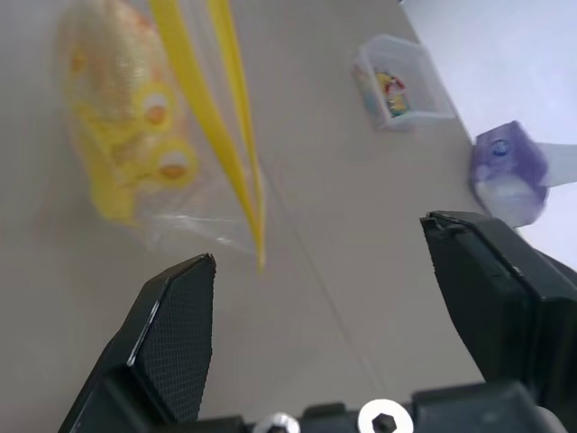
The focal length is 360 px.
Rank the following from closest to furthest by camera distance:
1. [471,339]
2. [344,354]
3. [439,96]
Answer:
[471,339], [344,354], [439,96]

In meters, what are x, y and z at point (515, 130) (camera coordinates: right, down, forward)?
(0.319, -0.120, 0.487)

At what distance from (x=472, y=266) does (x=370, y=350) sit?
23.3 cm

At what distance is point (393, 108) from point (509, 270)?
0.385m

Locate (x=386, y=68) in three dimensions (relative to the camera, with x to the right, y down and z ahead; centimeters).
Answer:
(12.4, -18.3, 43.4)

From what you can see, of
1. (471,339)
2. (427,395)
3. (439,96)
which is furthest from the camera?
(439,96)

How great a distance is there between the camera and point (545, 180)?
0.437 metres

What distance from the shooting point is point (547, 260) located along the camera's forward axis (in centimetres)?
6.4

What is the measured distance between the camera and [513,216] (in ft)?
1.541

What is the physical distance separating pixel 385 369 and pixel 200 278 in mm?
237

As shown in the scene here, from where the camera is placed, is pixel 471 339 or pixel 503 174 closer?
pixel 471 339

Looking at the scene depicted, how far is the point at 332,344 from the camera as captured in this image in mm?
260

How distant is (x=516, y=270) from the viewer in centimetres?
6.3

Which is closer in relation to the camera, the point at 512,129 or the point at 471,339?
the point at 471,339

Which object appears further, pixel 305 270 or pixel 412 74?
pixel 412 74

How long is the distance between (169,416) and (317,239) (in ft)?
0.744

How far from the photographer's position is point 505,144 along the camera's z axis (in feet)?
1.568

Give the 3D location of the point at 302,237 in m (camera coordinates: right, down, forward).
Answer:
(0.013, 0.016, 0.277)

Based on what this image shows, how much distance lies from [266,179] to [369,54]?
0.229 metres

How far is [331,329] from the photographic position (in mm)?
264

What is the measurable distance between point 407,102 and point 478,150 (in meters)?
0.144

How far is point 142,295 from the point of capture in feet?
0.249

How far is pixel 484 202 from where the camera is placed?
0.474 m
